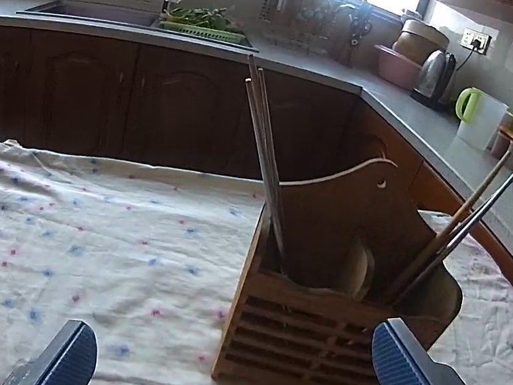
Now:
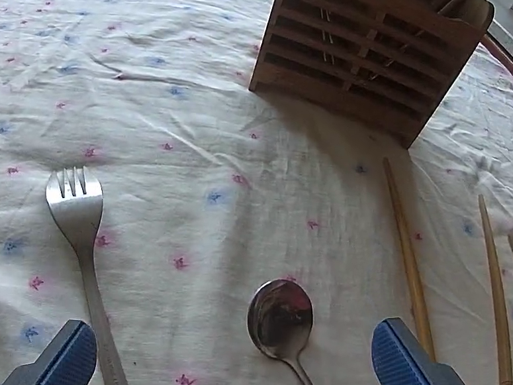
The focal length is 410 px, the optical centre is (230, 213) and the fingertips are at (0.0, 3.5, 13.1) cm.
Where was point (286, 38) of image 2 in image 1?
[247, 344]
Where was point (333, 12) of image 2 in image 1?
[292, 325]
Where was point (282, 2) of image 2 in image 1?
[242, 315]
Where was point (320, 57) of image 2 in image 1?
[281, 357]
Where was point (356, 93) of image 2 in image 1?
[316, 382]
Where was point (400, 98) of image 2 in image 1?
[360, 382]
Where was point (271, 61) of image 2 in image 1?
[232, 360]
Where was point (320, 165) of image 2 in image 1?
out of view
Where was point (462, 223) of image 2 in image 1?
out of view
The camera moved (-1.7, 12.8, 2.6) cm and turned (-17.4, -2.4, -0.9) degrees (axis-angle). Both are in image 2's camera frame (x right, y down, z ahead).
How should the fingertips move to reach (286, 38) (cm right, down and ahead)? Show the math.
Match in image 1: (247, 344)
Lens distortion: too large to triangulate
Depth ≈ 27.1 cm
Right of the camera ≈ 4.0 cm
Down from the camera ≈ -12.4 cm
From the fingertips = (right, down, depth) - fingertips = (4.0, -12.4, 27.1) - (0.0, 3.5, 13.1) = (4.0, -15.9, 14.0) cm
Would the fingertips close on that exact spot? no
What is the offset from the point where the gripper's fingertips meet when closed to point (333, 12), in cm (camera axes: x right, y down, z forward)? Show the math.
Match in image 1: (292, 325)
Lens distortion: too large to triangulate
Depth ≈ 24.6 cm
Right of the camera ≈ 7.0 cm
Down from the camera ≈ -13.5 cm
From the fingertips = (right, down, depth) - fingertips = (7.0, -13.5, 24.6) - (0.0, 3.5, 13.1) = (7.0, -17.0, 11.5) cm
Would the fingertips close on that exact spot? no
